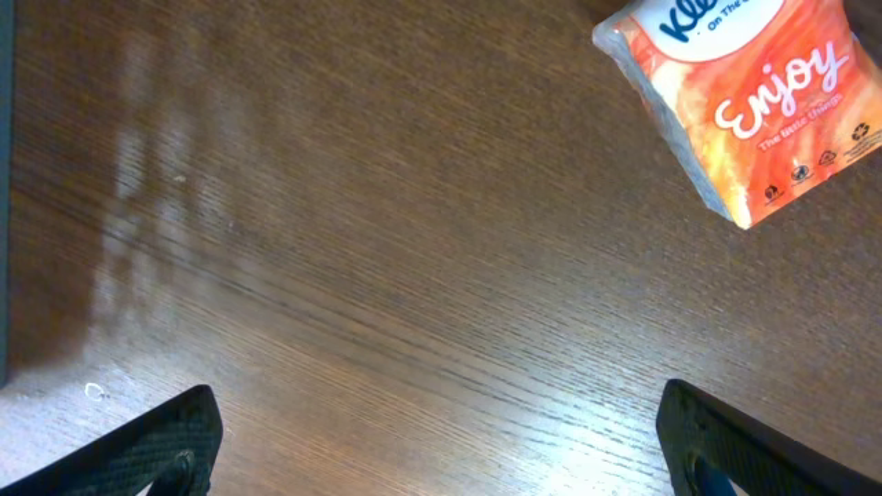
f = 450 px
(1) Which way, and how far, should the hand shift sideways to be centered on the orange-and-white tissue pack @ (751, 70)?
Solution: 8.1 centimeters to the right
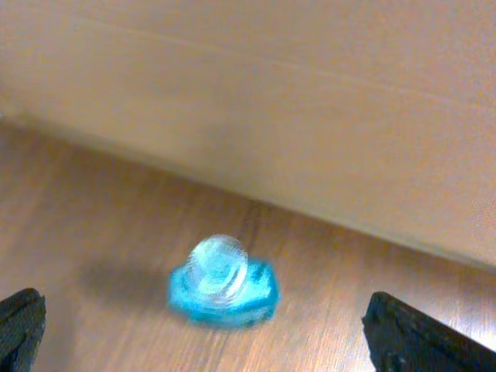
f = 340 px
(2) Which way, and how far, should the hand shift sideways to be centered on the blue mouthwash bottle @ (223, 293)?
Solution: 1.4 centimeters to the right
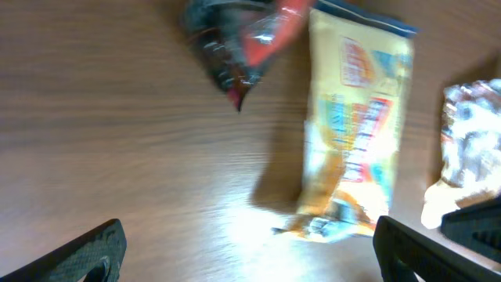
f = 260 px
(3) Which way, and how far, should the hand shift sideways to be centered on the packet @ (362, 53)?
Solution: 9.7 centimeters to the right
